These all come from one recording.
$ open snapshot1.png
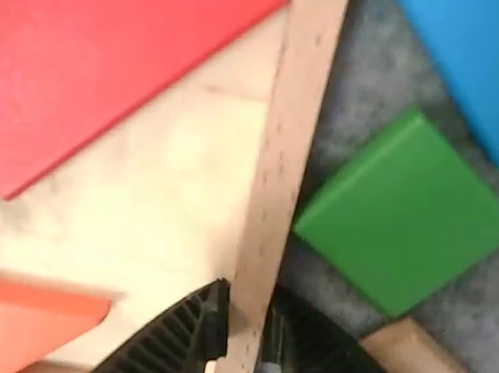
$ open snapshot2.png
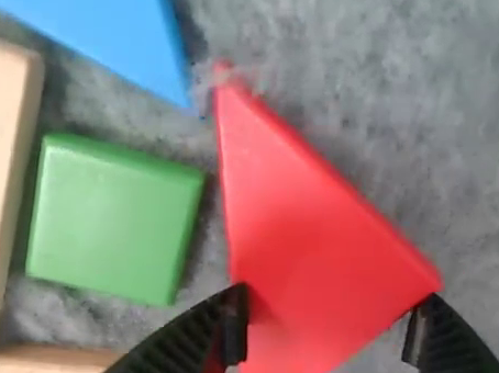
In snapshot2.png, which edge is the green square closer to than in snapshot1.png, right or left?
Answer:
left
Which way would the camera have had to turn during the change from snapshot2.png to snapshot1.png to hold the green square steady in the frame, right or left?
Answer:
right
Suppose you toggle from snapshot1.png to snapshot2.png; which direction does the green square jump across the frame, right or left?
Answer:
left
